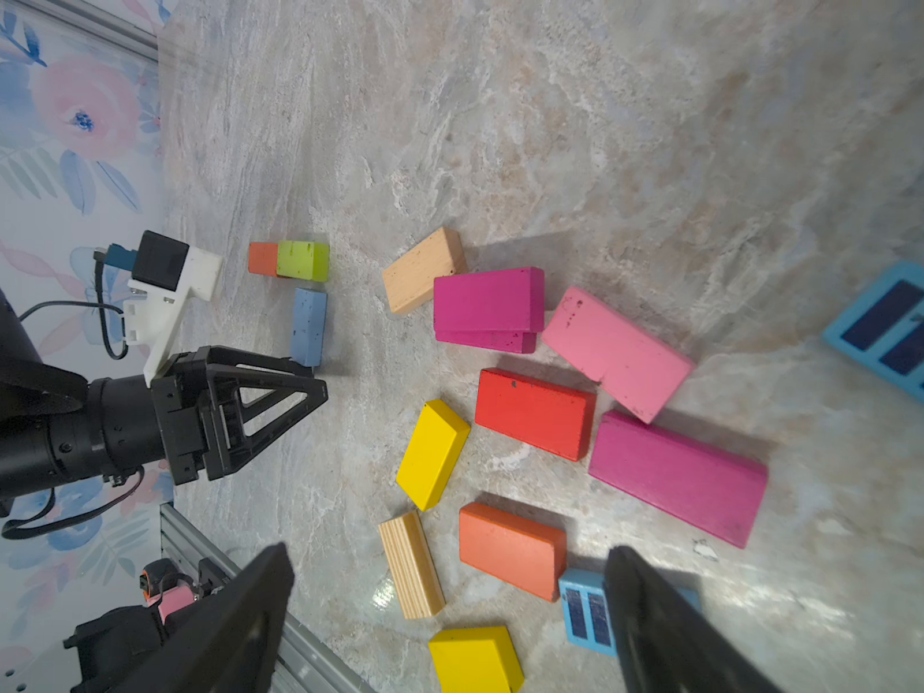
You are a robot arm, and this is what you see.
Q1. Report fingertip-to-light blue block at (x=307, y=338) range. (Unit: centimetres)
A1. About 27.4 cm straight-line.

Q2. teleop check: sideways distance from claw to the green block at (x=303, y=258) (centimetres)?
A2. Estimate: 13.1 cm to the left.

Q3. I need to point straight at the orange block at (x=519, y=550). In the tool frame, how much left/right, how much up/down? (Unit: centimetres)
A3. Move the gripper 3.3 cm to the right and 9.4 cm down.

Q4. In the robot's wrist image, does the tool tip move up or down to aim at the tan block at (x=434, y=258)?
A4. I'd say up.

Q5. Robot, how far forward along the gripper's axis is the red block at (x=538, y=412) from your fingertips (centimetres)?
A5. Roughly 10.0 cm.

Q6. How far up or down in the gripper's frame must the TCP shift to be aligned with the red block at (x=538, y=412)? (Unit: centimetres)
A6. For the arm to point straight at the red block at (x=538, y=412), its up/down shift in the tool frame is 2.8 cm down.

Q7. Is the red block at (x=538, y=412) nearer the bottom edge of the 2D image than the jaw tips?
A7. No.

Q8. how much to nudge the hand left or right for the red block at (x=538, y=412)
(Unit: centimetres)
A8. Something like 4.1 cm to the right.

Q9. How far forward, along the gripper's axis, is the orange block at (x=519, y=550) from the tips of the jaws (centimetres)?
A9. 7.7 cm ahead.

